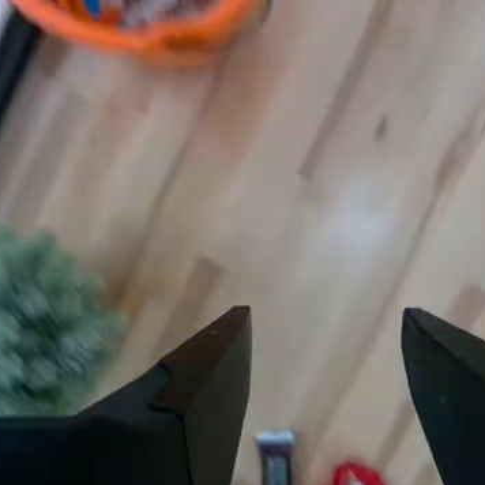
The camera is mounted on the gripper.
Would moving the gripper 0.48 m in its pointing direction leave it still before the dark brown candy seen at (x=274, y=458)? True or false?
false
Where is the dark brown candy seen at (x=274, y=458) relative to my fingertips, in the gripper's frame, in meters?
Go 0.023 m to the left, 0.244 m down and 0.199 m forward.
